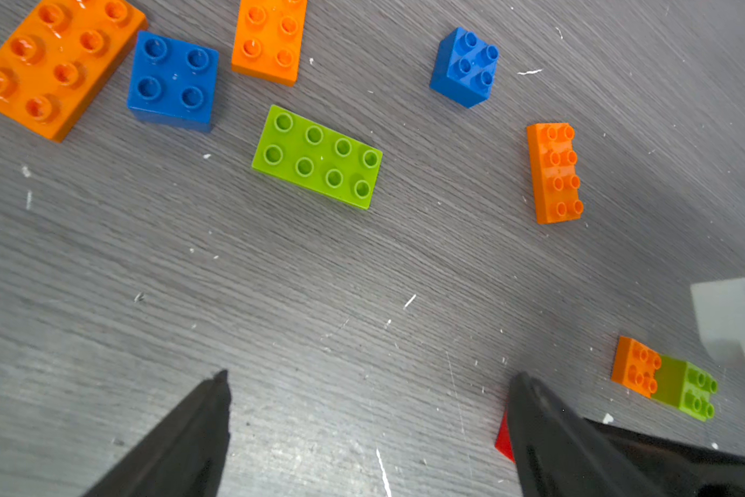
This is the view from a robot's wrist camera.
Which object has the smaller distance to the gripper's fingertips, the lime green oblong brick at (317,156) or the blue square brick at (173,80)? Answer in JSON. Answer: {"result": "lime green oblong brick"}
From the camera's view, compared with the lime green oblong brick at (317,156), is the narrow orange brick at (555,174) right or left? Answer in JSON. Answer: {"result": "right"}
With respect to the large orange oblong brick at (55,53), is the lime green oblong brick at (317,156) on the right or the left as seen in the photo? Answer in JSON. Answer: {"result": "right"}
Should the gripper go down or up in the frame to narrow its gap to the large orange oblong brick at (55,53)? Answer in JSON. Answer: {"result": "up"}
If someone dragged the blue square brick at (173,80) to the narrow orange brick at (555,174), would that drag bring the object closer to the camera or farther from it? Answer in JSON. Answer: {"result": "farther"}
Vertical direction only, in the image: which way is the narrow orange brick at (555,174) from the large orange oblong brick at (55,53), up or down? Answer in JSON. Answer: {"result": "down"}
